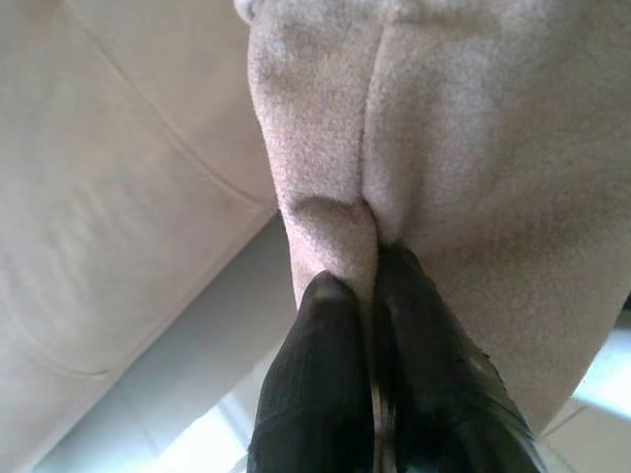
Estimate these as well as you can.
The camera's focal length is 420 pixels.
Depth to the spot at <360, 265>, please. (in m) I'd say 0.078 meters.
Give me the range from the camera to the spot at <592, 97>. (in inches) It's about 3.0 inches away.
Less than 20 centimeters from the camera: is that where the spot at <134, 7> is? Nope
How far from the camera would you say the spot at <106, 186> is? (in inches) I'd say 15.0 inches.
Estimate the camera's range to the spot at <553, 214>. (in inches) Depth: 3.5 inches.
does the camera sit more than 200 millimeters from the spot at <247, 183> Yep
